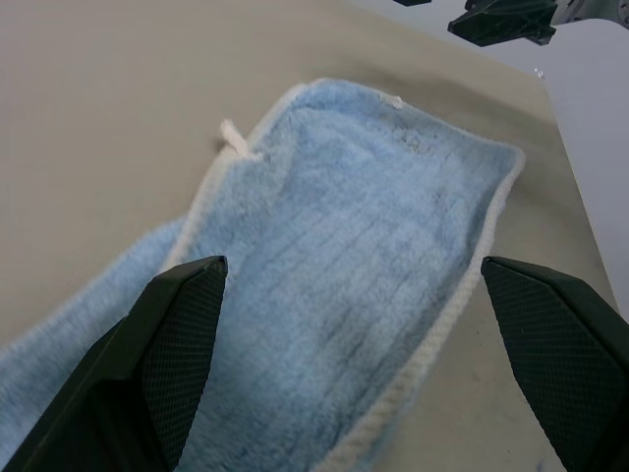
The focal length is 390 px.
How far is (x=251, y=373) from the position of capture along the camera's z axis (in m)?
0.118

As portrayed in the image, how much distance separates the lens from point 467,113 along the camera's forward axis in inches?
11.64

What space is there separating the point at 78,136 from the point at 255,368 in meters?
0.142

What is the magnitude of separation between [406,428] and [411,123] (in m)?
0.180

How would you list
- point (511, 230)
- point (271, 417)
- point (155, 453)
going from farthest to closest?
point (511, 230), point (271, 417), point (155, 453)

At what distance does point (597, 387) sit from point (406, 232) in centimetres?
12.5

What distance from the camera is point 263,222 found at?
0.159 meters

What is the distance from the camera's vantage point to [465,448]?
124 mm

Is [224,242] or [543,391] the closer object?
[543,391]

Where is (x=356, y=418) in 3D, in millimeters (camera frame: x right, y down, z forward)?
(13, 57, 120)

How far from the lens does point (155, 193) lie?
0.543 ft

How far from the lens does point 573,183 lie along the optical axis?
268 mm

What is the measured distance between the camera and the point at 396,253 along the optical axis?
0.174 meters

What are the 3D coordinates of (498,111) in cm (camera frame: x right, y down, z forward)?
(15.1, -10.4, 31.6)

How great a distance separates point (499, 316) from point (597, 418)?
0.107 ft

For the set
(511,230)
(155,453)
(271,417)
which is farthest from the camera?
(511,230)

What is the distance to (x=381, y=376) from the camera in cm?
13.3

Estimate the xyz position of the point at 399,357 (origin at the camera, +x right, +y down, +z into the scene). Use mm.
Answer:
(31, 44, 141)

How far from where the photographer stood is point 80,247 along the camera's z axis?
13.8 cm

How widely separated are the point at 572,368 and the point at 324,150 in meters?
0.161

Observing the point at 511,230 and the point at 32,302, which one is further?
the point at 511,230

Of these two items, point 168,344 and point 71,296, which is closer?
point 168,344

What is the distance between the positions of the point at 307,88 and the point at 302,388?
185 millimetres
